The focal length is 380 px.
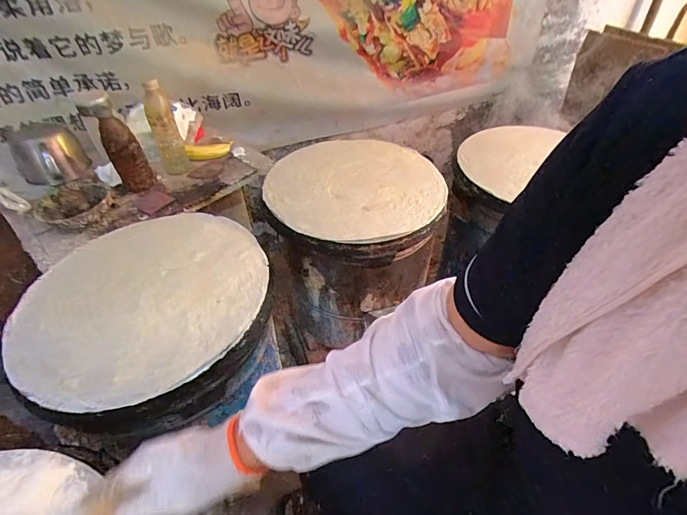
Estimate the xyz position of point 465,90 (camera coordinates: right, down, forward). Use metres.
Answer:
(0.477, -0.652, 1.489)

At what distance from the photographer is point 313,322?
95.0cm

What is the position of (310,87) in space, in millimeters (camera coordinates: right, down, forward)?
(-105, -547, 1228)

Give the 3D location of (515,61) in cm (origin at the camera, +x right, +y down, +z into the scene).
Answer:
(68.4, -78.0, 152.0)

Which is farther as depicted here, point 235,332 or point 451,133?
point 451,133

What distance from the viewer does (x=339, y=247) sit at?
706mm

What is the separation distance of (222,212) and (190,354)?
0.578m

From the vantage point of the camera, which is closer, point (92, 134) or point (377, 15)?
point (92, 134)

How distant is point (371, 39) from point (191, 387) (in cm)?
118.7

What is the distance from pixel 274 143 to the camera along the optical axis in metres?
1.327

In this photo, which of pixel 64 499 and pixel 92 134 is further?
pixel 92 134

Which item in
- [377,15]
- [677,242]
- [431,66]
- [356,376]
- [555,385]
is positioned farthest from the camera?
[431,66]

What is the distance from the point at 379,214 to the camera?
0.749m

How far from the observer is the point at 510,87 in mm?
1574

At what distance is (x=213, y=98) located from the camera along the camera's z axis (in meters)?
1.125

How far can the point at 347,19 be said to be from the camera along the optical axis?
1168mm

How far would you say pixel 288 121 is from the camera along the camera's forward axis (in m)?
1.279

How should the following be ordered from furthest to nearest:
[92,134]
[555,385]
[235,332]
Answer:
[92,134], [235,332], [555,385]

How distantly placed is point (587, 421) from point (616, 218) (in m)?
0.105

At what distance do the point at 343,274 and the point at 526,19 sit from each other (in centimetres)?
132.1

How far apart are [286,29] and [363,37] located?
26.3cm

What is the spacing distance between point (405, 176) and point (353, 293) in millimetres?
284

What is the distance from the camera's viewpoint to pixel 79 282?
0.630 m
